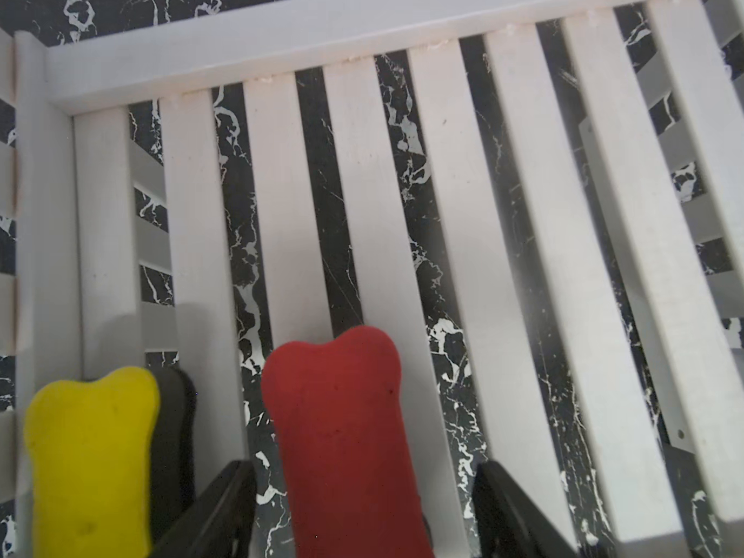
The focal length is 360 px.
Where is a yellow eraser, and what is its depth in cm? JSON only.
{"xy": [87, 421], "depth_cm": 9.7}
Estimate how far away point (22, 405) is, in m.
0.103
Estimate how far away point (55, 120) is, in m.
0.126
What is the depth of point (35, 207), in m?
0.114
